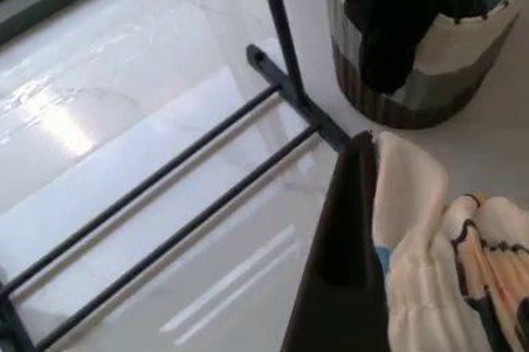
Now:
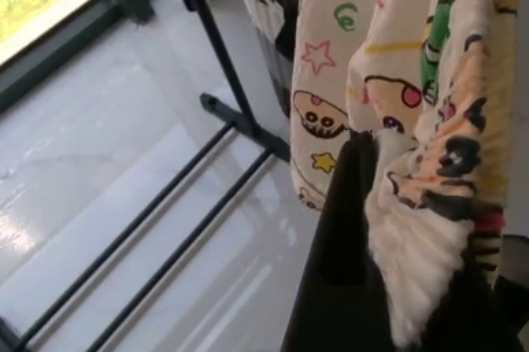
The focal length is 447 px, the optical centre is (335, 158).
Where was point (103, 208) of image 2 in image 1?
[118, 157]
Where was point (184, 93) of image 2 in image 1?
[235, 38]
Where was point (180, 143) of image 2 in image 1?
[216, 97]
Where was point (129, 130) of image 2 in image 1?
[164, 72]
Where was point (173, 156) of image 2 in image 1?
[206, 112]
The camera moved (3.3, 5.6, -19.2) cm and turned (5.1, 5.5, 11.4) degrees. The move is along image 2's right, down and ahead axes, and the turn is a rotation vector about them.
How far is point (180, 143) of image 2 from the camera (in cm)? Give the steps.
Match in image 1: (216, 97)
Lens distortion: small
With the camera's turn undone = (216, 97) rotated by (-5.1, -5.5, -11.4) degrees = (164, 165)
Shift in y = 165 - 143 = 22 px
Pixels from centre = 165 - 158 = 7 px
Depth = (focal length · move down - pixels from centre · move ahead) / shift = (447 · 5.6 - 7 · (-19.2)) / 22 = (2503.2 - (-134.4)) / 22 = 2637.6 / 22 = 119.9 cm
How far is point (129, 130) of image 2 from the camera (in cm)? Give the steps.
Match in image 1: (164, 72)
Lens distortion: small
With the camera's turn undone = (164, 72) rotated by (-5.1, -5.5, -11.4) degrees = (105, 150)
Shift in x = 105 - 129 = -24 px
Pixels from centre = 105 - 335 = -230 px
Depth = (focal length · move right - pixels from centre · move ahead) / shift = (447 · 3.3 - (-230) · (-19.2)) / (-24) = (1475.1 - 4416) / (-24) = -2940.9 / (-24) = 122.5 cm
